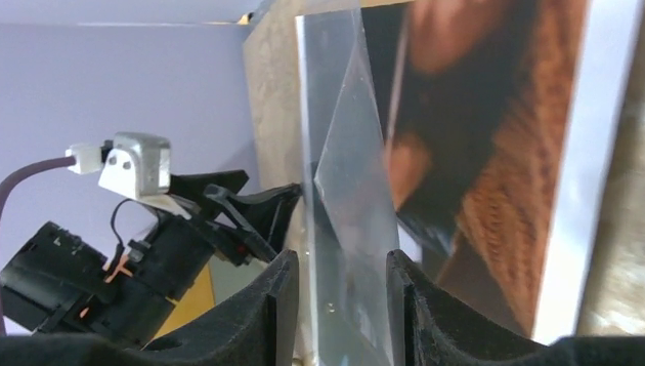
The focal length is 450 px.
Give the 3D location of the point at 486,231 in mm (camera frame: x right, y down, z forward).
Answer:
(71, 21, 188)

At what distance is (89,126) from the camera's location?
612mm

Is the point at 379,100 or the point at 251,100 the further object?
the point at 251,100

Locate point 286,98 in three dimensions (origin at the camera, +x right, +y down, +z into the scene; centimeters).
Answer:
(-3.6, -8.4, 45.7)

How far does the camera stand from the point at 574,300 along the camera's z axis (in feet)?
0.486

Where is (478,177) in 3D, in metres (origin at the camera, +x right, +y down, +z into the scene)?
(0.067, -0.002, 0.189)

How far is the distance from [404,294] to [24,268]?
31.7 centimetres

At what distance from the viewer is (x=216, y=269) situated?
0.510 metres

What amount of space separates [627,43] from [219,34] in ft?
2.022

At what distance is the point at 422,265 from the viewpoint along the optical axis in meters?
0.244

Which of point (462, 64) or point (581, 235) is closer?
point (581, 235)

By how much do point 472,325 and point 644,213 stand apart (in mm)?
81

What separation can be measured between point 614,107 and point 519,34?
4.6cm

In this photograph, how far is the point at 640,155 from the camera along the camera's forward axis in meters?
0.123

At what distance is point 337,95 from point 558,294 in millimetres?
211

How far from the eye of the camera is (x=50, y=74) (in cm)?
59.3

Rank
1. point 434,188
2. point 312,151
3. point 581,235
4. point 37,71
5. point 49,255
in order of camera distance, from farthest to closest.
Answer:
point 37,71 → point 312,151 → point 49,255 → point 434,188 → point 581,235

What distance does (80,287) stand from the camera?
1.079 ft

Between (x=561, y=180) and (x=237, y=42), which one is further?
(x=237, y=42)

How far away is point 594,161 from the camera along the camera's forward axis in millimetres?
136

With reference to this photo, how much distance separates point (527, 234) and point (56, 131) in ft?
2.009

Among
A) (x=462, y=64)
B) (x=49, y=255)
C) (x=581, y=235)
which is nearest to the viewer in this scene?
(x=581, y=235)

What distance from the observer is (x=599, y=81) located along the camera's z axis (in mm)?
130
